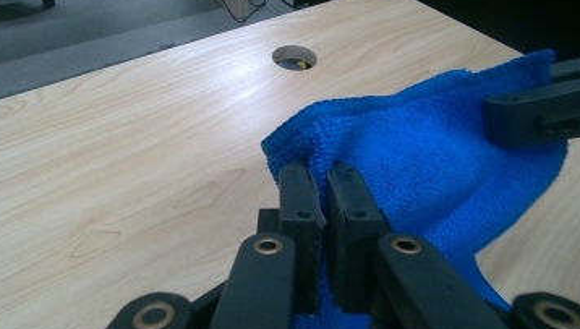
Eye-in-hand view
Q: How far away from the viewer does the spot at x=566, y=201 sit?
A: 28.5 cm
Q: Tell me which of the blue towel seen at x=413, y=153 and the spot at x=145, y=76 is more distant from the lens.
A: the spot at x=145, y=76
Q: Ranking the spot at x=94, y=44 and the spot at x=313, y=67 by distance from the camera, which comes out farther?
A: the spot at x=94, y=44
Q: Estimate the true distance between the blue towel seen at x=413, y=153 and the spot at x=94, y=44.
A: 154.0 cm
Q: depth from camera for the spot at x=89, y=39
A: 137.0 cm
Q: From the camera's point of view, is the spot at x=326, y=4 or the spot at x=493, y=174 farther away?
A: the spot at x=326, y=4
